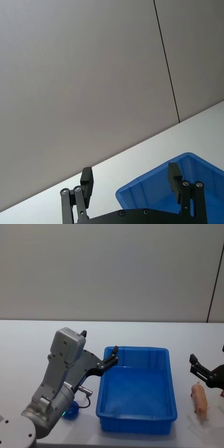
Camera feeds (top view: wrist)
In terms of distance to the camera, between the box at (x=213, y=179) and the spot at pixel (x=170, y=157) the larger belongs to the spot at pixel (x=170, y=157).
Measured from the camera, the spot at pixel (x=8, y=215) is 501 millimeters away.
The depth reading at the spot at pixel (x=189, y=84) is 661 millimeters.
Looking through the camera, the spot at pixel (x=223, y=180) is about 303 millimeters away.
